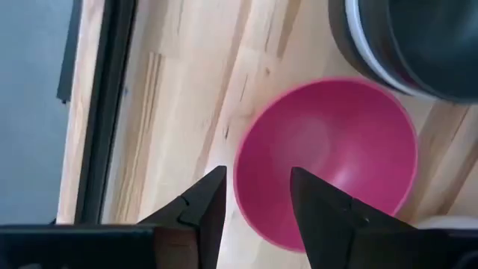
Query: Is the black bowl at (422, 41) positioned to the left or right of the gripper in this frame?
Result: right
Query: How far forward of the tool tip is the black bowl at (422, 41), along the tool axis, in cm?
Result: approximately 15.9cm
Query: Up or down, in the image from the gripper's camera, to point the fingers at the black bowl at (422, 41)?
Result: up
